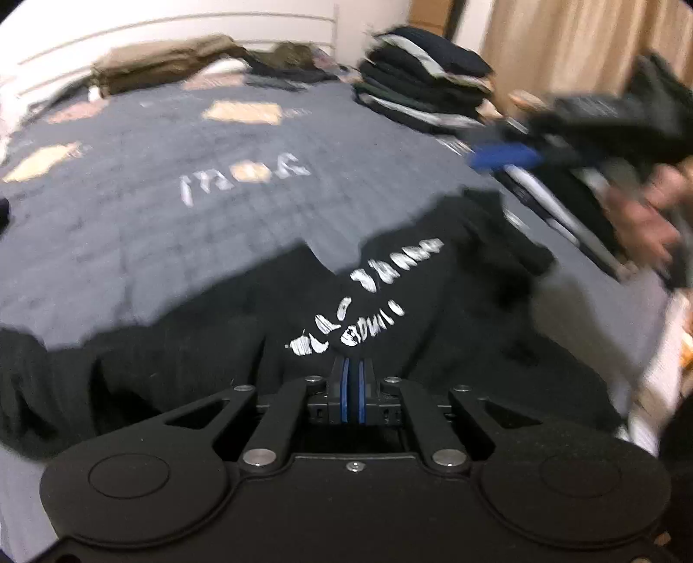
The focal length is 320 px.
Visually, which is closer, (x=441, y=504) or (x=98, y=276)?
(x=441, y=504)

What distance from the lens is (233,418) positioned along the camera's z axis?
0.250 ft

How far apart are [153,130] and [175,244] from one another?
1.554 ft

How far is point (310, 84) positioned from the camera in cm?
103.8

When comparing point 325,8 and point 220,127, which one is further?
point 325,8

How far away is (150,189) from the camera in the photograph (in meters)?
0.371

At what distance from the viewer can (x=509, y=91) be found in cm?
130.7

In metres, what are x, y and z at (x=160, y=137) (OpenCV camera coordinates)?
(-0.399, -0.300, 0.518)

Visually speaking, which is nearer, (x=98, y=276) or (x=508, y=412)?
(x=508, y=412)

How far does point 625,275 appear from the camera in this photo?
0.423m

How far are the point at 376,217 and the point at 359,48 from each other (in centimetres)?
184.5

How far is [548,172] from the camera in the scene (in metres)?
0.496

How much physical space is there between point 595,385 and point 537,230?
29.5cm

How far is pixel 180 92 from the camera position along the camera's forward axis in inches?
32.78

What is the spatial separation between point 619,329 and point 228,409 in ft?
1.522

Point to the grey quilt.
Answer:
(194, 208)

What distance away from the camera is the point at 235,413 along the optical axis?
7.9 cm

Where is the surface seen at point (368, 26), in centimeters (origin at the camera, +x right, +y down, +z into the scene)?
(7.3, -160.8, 153.4)
